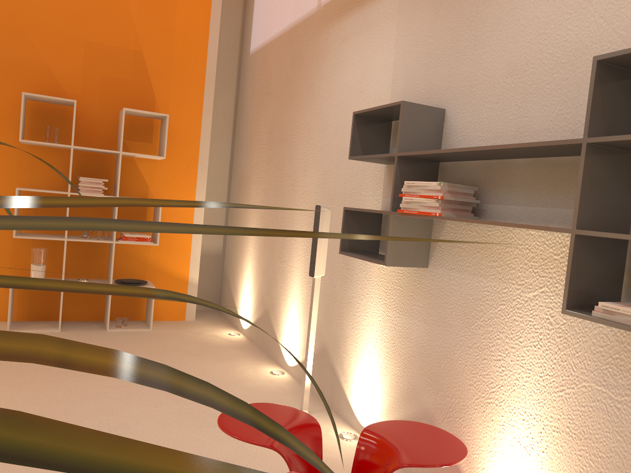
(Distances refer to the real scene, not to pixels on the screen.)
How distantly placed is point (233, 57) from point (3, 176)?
8.73 feet

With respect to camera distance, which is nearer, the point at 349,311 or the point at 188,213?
the point at 349,311

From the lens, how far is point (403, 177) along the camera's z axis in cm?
262

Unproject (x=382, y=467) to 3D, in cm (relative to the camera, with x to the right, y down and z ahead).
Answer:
(24, 85, 200)

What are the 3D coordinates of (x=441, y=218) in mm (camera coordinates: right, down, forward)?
(521, -73, 2260)

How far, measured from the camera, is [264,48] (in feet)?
17.2

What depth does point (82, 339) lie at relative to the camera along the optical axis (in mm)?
4606

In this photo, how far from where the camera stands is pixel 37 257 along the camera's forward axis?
4710 millimetres

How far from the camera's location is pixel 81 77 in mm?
4991

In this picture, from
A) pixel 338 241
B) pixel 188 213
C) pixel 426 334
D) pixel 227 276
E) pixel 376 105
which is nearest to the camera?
pixel 426 334

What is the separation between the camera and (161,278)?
5467mm

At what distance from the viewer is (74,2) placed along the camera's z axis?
4.91 meters

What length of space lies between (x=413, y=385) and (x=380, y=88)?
171 centimetres

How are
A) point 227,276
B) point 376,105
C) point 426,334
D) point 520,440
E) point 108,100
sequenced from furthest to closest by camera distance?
point 227,276 > point 108,100 > point 376,105 > point 426,334 > point 520,440

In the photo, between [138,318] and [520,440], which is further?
[138,318]

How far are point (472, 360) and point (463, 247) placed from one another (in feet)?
1.66

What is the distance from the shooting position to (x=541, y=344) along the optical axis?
2.07 meters

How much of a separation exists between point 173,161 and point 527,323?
4.11 metres

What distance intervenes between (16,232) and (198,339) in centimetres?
180

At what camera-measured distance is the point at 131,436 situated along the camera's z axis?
2.89 metres

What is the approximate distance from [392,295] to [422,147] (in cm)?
84

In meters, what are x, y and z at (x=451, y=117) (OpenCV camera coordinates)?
(0.66, -0.57, 2.64)

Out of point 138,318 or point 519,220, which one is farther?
point 138,318
